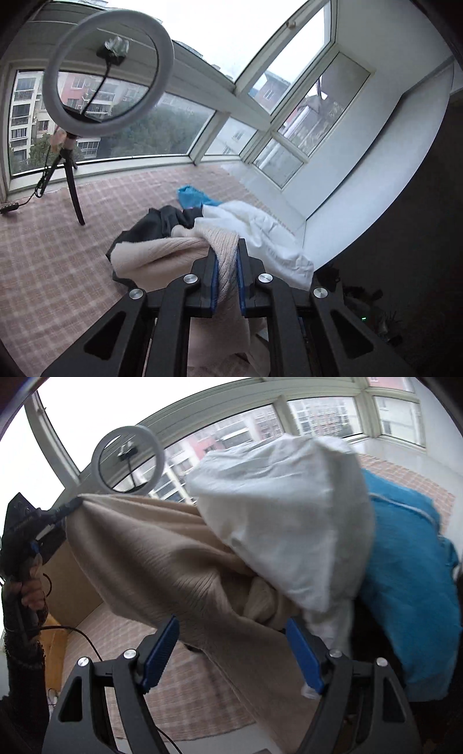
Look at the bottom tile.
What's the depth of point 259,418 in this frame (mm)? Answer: 525 mm
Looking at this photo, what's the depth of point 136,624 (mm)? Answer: 402 mm
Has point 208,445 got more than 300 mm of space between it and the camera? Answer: yes
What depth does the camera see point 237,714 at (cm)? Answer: 18 cm
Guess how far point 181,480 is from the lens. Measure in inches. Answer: 24 in
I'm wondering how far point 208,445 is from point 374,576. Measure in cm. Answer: 68 cm
